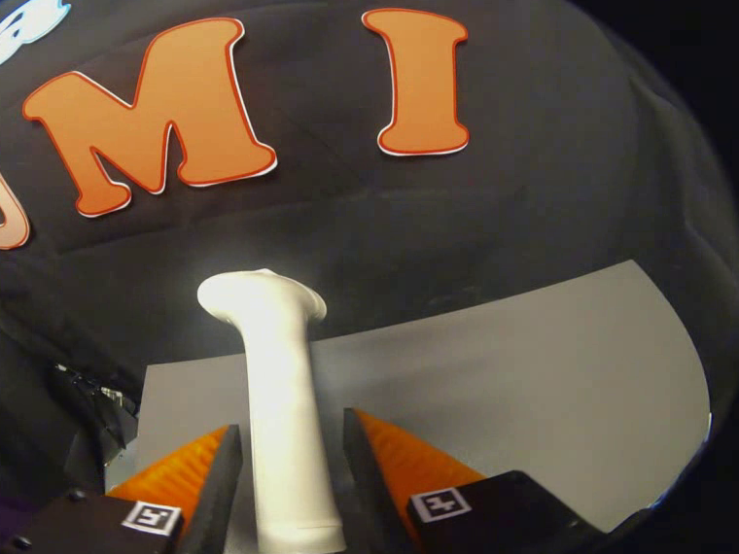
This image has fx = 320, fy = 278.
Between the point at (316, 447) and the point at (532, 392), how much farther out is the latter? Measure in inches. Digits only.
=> 2.4
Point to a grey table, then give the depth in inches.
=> (534, 374), 7.5 inches
